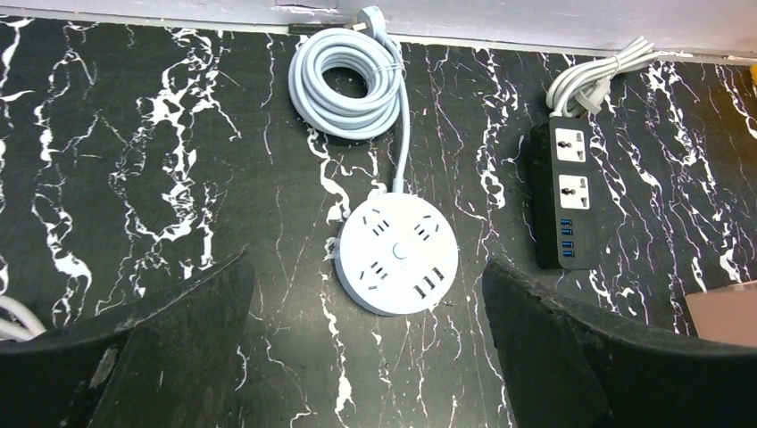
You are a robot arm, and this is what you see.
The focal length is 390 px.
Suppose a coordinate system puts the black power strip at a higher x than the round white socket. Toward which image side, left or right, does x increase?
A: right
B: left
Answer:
A
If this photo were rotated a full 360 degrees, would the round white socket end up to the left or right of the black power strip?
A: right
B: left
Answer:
B
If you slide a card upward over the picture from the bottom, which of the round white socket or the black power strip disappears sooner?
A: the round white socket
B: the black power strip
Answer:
A
